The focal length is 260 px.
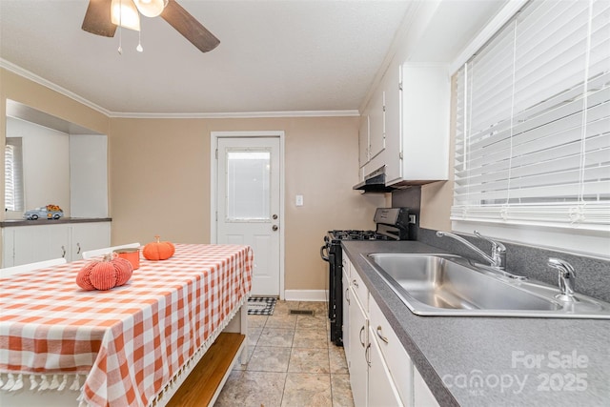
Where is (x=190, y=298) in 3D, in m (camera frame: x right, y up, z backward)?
(-0.47, -0.39, -1.05)

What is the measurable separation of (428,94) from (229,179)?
2.54 metres

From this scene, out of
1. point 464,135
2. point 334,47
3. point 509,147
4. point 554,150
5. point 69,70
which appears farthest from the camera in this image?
point 69,70

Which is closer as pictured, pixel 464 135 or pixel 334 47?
pixel 464 135

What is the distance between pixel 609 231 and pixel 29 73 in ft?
13.4

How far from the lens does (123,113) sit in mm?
3383

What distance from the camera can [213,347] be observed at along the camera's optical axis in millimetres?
1729

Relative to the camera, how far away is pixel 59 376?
2.25 feet

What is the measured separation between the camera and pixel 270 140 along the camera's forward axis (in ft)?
11.0

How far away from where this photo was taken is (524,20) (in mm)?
1129

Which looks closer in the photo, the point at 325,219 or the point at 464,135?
the point at 464,135

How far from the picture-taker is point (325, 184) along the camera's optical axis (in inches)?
129

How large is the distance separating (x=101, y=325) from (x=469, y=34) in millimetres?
2069

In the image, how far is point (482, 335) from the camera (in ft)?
1.94

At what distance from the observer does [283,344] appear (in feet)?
7.25

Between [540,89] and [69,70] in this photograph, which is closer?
[540,89]

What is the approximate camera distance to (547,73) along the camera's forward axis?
100cm

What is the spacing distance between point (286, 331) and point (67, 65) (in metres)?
3.13

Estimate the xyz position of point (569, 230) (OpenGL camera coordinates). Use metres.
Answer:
(0.93, -0.09, -0.90)

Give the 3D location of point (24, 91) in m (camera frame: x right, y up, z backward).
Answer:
(-2.63, 1.05, -2.40)

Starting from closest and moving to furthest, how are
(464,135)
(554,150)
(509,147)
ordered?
(554,150) → (509,147) → (464,135)

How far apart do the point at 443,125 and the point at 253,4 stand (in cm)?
144

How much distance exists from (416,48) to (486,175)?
2.81 ft
